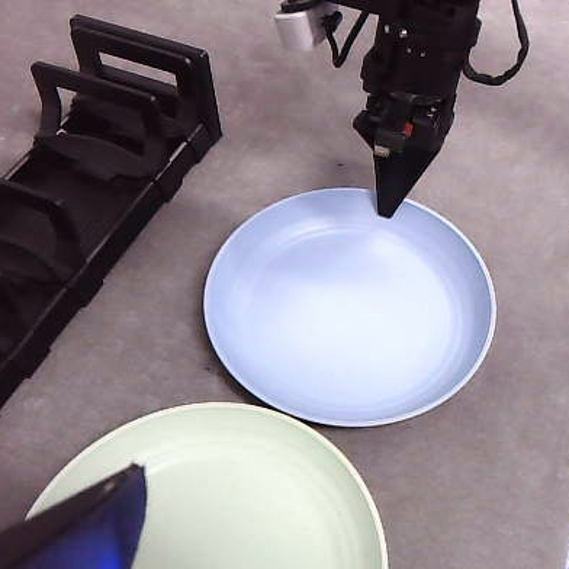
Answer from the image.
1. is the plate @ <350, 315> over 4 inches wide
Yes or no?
yes
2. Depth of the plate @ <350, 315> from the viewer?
The depth is 47.1 centimetres.
